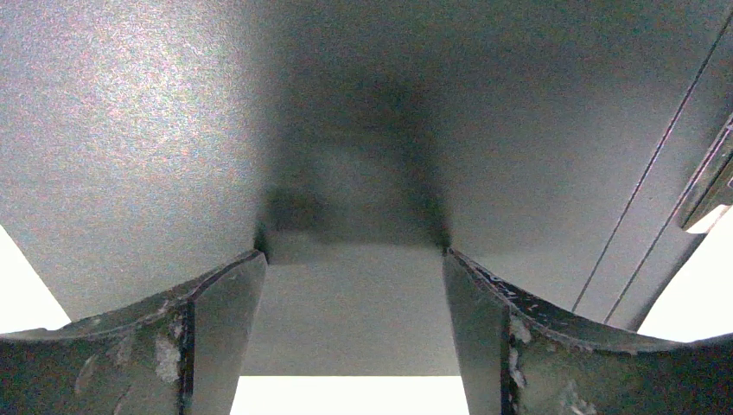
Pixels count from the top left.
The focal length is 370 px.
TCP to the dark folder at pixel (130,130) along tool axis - 9 millimeters
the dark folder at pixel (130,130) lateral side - Left
